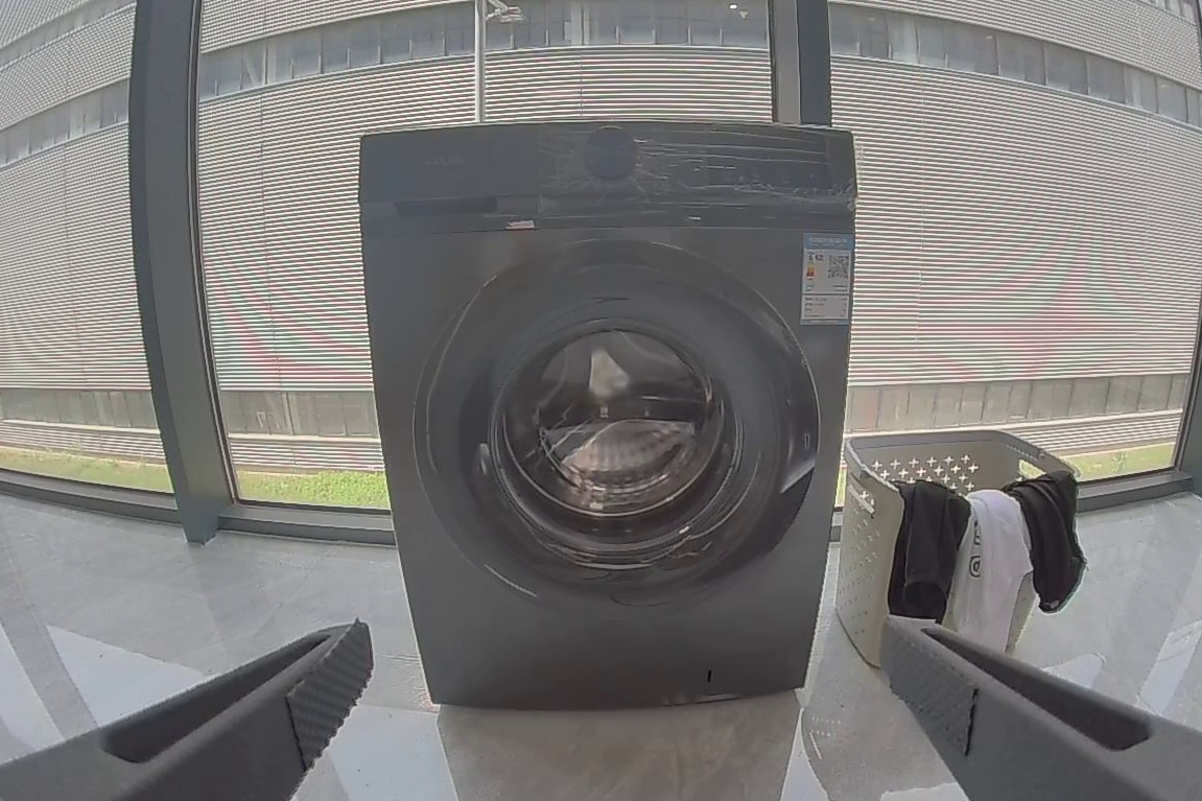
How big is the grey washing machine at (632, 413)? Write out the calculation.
Physical size ≈ 58.7 cm
Edge pixels: (378, 417), (842, 411)
Size in pixels = √((842 - 378)² + (417 - 411)²) = 464 px
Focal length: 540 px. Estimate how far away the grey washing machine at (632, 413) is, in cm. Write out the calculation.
Depth = focal length · physical size / size in pixels = 540 · 58.7 / 464 = 68.3 cm
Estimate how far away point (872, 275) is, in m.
1.15
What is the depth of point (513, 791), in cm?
61.4
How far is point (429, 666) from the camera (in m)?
0.73
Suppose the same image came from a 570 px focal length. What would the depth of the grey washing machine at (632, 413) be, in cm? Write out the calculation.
Depth = focal length · physical size / size in pixels = 570 · 58.7 / 464 = 72.1 cm
